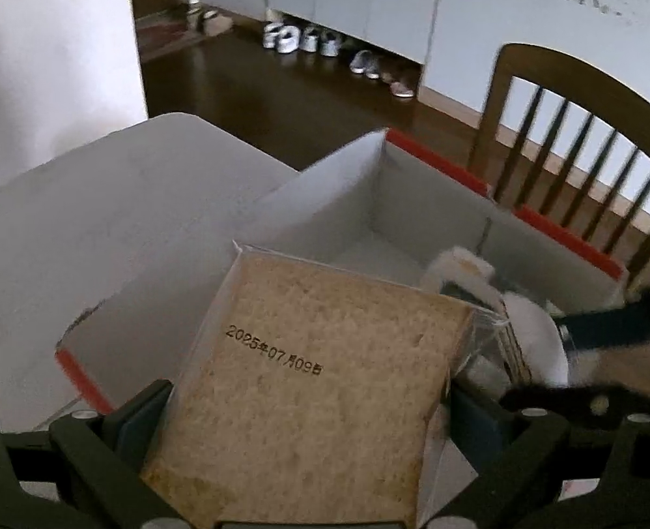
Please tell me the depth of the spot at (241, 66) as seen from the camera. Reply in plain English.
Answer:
I'd estimate 228 centimetres.
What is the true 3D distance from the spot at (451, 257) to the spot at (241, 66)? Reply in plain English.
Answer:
Looks like 224 centimetres.
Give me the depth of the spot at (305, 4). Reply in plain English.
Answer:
About 220 centimetres from the camera.
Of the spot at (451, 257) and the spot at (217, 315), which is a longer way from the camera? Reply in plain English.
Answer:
The spot at (451, 257) is the more distant one.
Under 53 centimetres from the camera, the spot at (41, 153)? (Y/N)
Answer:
N
